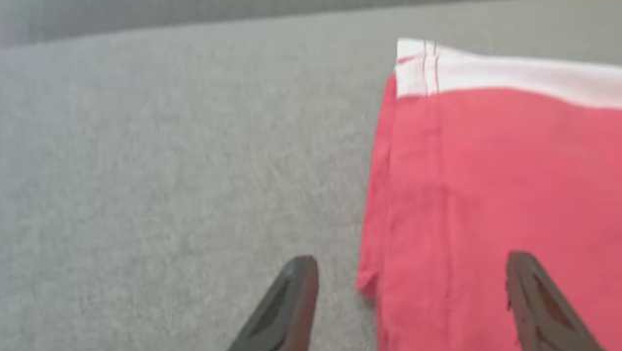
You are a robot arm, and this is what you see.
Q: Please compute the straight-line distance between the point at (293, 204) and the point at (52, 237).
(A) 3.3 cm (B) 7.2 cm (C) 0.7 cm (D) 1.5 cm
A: (B) 7.2 cm
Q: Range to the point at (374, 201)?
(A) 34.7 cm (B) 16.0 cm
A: (B) 16.0 cm
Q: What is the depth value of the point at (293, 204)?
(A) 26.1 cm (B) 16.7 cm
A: (B) 16.7 cm
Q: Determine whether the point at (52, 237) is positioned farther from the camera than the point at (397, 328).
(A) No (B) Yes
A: (B) Yes
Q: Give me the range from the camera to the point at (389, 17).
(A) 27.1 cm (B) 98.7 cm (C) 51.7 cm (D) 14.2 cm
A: (A) 27.1 cm
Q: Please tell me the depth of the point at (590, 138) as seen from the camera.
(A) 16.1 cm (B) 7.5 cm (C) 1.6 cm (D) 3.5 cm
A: (A) 16.1 cm
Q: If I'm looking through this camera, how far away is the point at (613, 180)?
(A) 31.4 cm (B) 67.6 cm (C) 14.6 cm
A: (C) 14.6 cm
